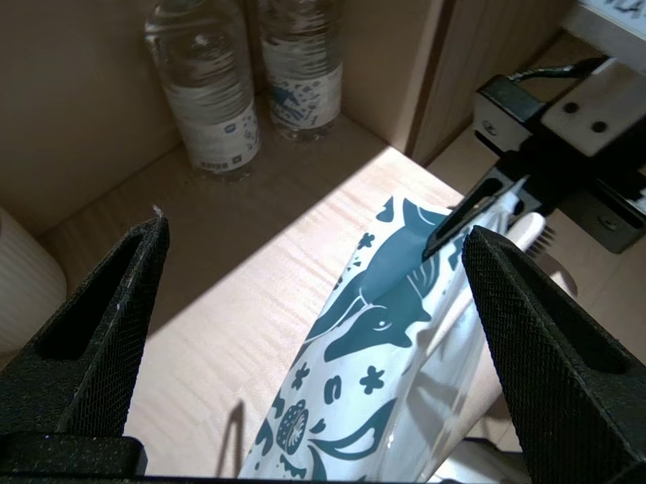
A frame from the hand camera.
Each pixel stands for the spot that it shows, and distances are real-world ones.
- Judging from the image, how far is the spot at pixel (93, 142) from the spot at pixel (274, 108)? No need to be exact.
- 6 in
- 9 in: is the spot at pixel (297, 159) farther than that from the camera?
- yes
- Check: the spot at pixel (546, 126) nearer than 5 in to camera?
- no
- From the spot at pixel (546, 126), how far is the spot at pixel (297, 159)? No need to be exact.
- 9 in
- what is distance of the spot at pixel (632, 105) to the camera
No need to be exact.
- 8 in
- Please estimate how far the spot at pixel (336, 89) lies from the spot at pixel (632, 105). No need to be exact.
- 10 in
- For this image, determine the depth of the spot at pixel (336, 89). No need to be exact.
- 16 in
